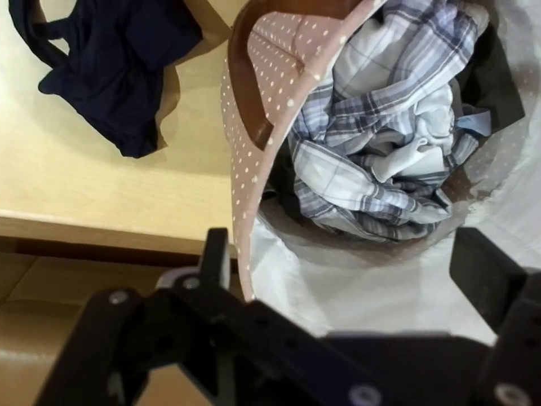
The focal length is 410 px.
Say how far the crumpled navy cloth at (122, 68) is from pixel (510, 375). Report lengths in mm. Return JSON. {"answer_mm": 616}
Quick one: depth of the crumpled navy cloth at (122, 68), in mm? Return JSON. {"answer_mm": 589}
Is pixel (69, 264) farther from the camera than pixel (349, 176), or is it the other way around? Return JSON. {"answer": "pixel (69, 264)"}
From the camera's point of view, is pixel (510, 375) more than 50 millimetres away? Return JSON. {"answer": true}
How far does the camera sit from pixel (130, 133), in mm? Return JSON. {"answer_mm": 653}
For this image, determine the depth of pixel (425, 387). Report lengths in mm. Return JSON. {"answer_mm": 82}
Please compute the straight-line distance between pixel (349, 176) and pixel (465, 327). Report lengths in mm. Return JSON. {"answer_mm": 199}
